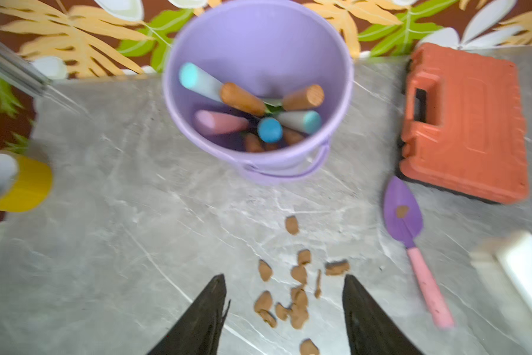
Q: Left or right: which way must the jaws travel to line up with the hand trowel at [411, 233]? Use a full sentence.
A: To center on the hand trowel at [411, 233], the arm must translate right.
Q: How much approach distance remains between the fingertips and the hand trowel at [411, 233]? Measure in cm. Use a full sentence.
A: Moving straight along its axis, the tool tip reaches the level of the hand trowel at [411, 233] after 19.8 cm.
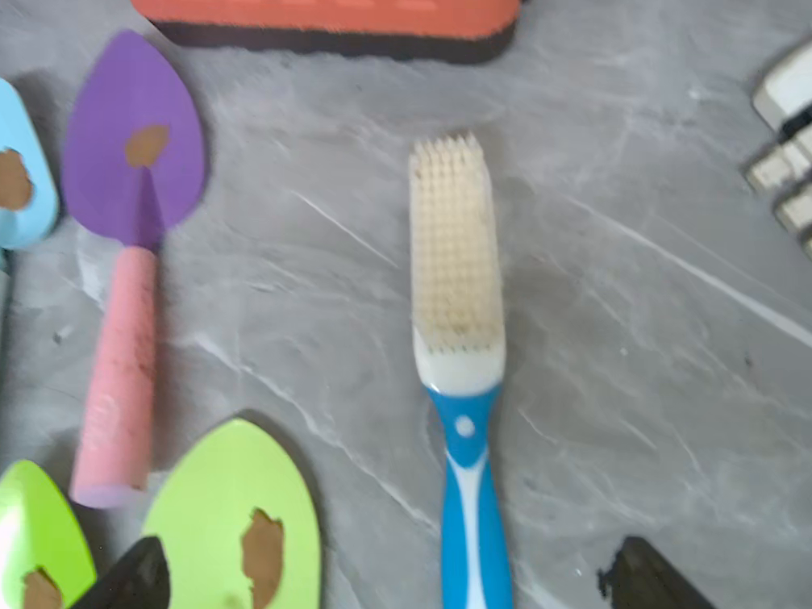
Q: Left or right: which way must the jaws travel to line up with the brush at [457, 312]? Use a full sentence.
A: To center on the brush at [457, 312], the arm must translate right.
Q: How much approach distance remains between the fingertips and the brush at [457, 312]? Measure in cm. Use a full sentence.
A: Moving straight along its axis, the tool tip reaches the level of the brush at [457, 312] after 10.3 cm.
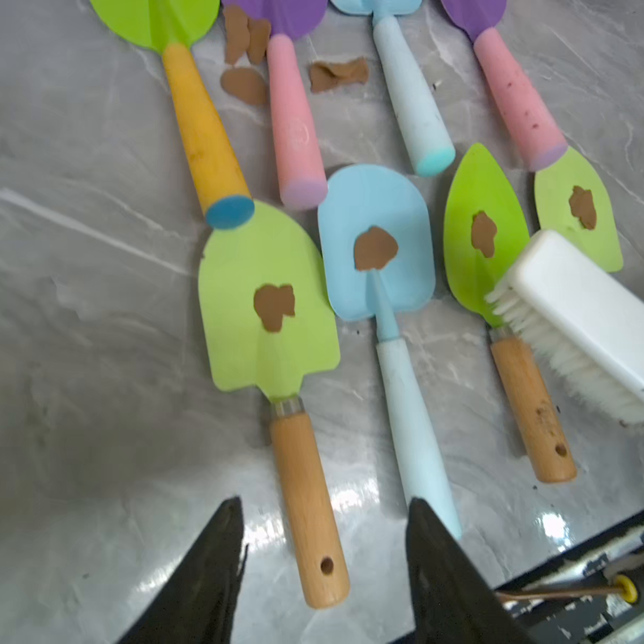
Q: Left or right: which way must the jaws travel to line up with the light-green trowel at [244, 345]? Use a full sentence.
A: To center on the light-green trowel at [244, 345], the arm must translate left.
Q: How much approach distance remains between the fingertips and the blue trowel at [372, 200]? Measure in cm. Use a full sentence.
A: Moving straight along its axis, the tool tip reaches the level of the blue trowel at [372, 200] after 16.4 cm.
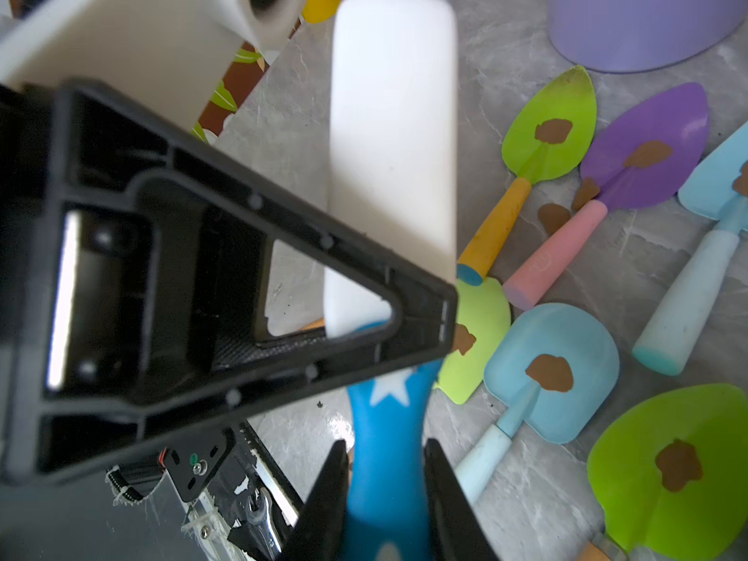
Q: Left or right: which way must the jaws travel to line up with the pink handle at [551, 253]? Use a full sentence.
A: To center on the pink handle at [551, 253], the arm must translate right.
Q: How much approach distance remains between the fingertips and the pink handle at [551, 253]? Measure in cm. Use a full sentence.
A: Moving straight along its axis, the tool tip reaches the level of the pink handle at [551, 253] after 15.6 cm.
